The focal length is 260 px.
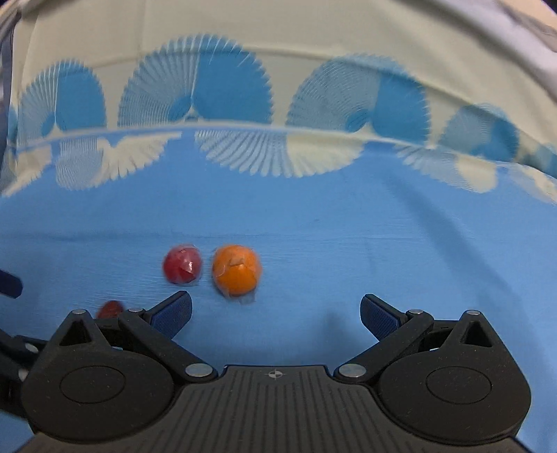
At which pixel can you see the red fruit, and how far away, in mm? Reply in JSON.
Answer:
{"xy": [182, 265], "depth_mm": 186}

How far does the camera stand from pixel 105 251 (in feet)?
0.70

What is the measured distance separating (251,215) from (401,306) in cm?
16.0

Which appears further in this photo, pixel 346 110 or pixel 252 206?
pixel 346 110

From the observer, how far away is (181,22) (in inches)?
11.60

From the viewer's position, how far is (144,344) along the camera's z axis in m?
0.07

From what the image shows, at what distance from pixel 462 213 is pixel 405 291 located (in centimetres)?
16.8

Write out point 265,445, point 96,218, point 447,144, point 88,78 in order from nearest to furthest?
point 265,445 → point 96,218 → point 88,78 → point 447,144

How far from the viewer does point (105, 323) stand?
0.254 feet

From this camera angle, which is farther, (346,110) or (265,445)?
(346,110)

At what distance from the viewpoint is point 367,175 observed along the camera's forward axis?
320 millimetres

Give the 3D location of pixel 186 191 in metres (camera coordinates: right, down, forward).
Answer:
(-0.104, -0.049, 0.285)

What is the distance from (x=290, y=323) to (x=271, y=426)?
13.3cm

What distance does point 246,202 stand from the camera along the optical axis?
27.0 cm

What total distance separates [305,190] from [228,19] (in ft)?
1.02

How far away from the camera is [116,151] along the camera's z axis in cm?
35.7

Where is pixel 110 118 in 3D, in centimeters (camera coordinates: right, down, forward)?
(-30.0, -20.7, 36.4)

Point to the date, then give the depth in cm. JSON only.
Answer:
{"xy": [110, 309], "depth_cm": 15.2}

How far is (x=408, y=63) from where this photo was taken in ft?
1.11
